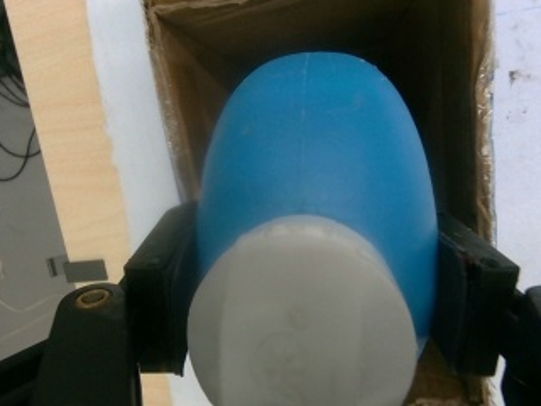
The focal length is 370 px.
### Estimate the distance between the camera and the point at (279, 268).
I'd say 6.0 centimetres.

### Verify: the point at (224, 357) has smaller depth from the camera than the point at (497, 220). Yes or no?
Yes.

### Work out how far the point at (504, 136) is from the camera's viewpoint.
It's 25.1 centimetres away.

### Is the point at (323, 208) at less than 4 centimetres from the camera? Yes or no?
No.

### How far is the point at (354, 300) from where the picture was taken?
It's about 5.9 centimetres away.

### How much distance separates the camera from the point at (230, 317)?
6.1 centimetres or so.

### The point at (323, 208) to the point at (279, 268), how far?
approx 1.7 centimetres

